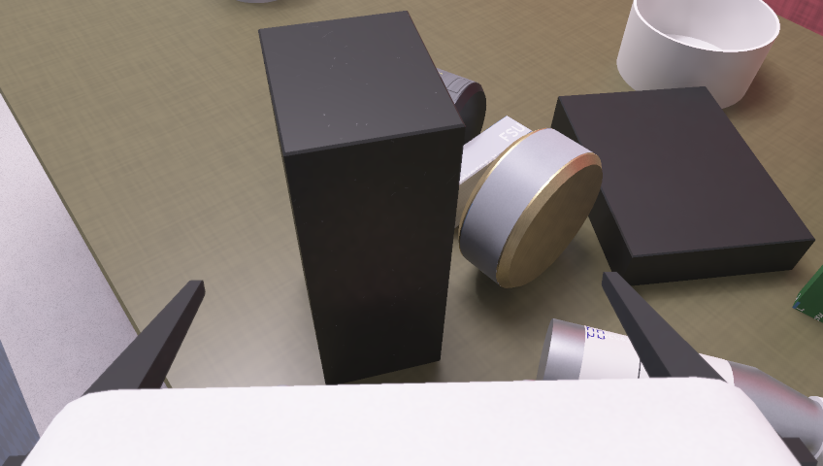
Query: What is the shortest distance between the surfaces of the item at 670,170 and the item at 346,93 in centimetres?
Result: 11.2
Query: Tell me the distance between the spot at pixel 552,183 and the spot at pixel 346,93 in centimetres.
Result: 12.3
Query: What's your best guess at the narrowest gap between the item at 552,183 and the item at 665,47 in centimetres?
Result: 14.9
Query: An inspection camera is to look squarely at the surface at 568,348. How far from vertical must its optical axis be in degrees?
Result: 7
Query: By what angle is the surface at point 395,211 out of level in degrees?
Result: 90
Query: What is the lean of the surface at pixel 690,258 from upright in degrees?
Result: 0
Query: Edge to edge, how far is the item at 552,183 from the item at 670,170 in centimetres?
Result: 1.1
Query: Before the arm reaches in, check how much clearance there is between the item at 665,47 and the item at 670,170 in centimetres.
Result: 0.8
